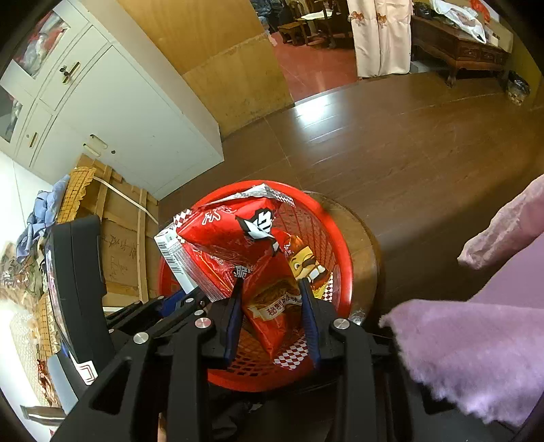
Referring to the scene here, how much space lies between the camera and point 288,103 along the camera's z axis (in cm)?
121.6

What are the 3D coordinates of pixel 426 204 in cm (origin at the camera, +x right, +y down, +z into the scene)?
(60.1, -10.7, 65.4)

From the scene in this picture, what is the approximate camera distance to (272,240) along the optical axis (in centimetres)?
10.1

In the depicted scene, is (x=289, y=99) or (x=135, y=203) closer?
(x=135, y=203)

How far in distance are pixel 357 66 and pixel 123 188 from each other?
5.600ft

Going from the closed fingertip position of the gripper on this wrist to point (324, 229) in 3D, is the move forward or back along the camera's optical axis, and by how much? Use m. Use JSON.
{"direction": "forward", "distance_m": 0.046}

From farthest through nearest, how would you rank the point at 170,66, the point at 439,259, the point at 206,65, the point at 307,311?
the point at 206,65
the point at 170,66
the point at 439,259
the point at 307,311

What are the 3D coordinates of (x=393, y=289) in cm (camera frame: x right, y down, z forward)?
(40.7, 19.4, 60.5)

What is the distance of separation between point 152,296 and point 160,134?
2.329 feet

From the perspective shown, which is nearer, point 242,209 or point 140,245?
point 242,209

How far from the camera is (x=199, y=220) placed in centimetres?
10.4

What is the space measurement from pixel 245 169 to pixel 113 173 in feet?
2.227

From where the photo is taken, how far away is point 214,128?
3.512ft

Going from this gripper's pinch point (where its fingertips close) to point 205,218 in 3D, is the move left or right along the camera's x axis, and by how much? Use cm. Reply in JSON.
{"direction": "left", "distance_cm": 3.5}

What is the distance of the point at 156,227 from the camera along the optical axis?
1.000 m

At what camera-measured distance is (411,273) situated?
0.599 metres

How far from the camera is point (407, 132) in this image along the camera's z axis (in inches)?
31.22

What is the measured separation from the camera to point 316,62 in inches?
55.70

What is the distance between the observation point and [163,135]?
0.760 meters

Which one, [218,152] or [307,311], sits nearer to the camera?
[307,311]

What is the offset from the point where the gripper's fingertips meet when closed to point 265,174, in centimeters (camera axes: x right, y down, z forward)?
(-3.7, -30.1, 82.1)

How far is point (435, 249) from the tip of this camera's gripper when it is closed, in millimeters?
743

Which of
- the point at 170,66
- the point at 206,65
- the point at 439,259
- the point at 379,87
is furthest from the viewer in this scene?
the point at 379,87

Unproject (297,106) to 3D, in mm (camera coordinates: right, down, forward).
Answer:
(154, -782, 1139)

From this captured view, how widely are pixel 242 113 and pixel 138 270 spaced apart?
1.093 m

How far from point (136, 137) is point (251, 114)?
775 millimetres

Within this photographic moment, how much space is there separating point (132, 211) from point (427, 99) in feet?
5.824
